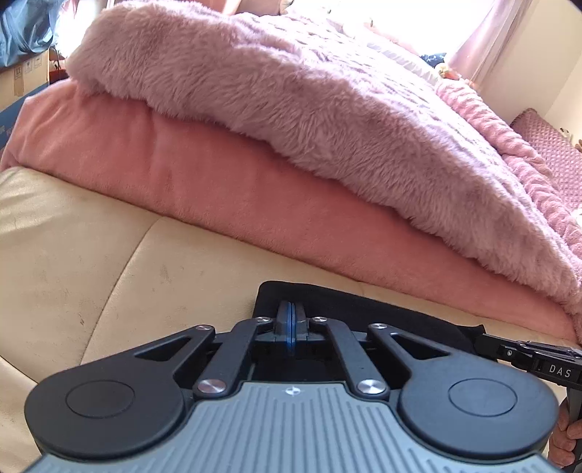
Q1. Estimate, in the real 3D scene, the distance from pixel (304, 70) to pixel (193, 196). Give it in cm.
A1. 15.7

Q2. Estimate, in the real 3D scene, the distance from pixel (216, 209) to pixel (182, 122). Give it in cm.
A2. 9.9

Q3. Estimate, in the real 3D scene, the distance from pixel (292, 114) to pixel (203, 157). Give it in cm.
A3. 9.1

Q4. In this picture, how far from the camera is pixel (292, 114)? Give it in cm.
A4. 23.1

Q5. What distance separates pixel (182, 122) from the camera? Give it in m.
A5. 0.234

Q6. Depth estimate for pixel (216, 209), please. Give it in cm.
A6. 22.9

